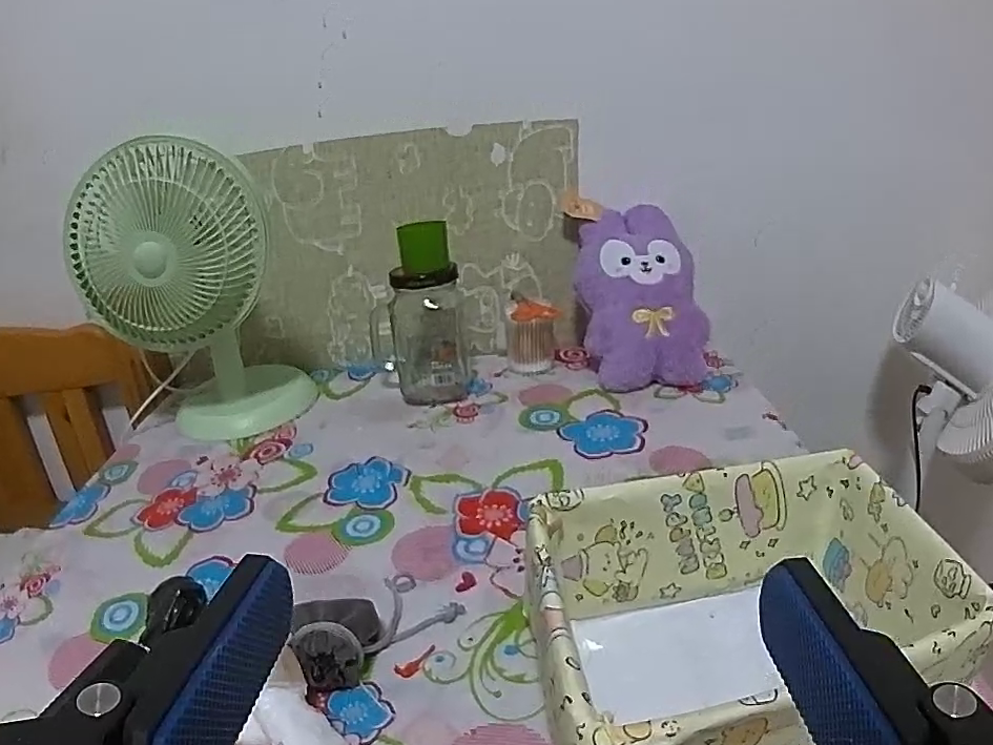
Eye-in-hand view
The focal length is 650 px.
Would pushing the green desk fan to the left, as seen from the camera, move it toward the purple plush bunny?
No

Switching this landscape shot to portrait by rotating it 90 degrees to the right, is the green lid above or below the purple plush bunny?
Above

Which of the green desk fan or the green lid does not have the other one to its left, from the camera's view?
The green desk fan

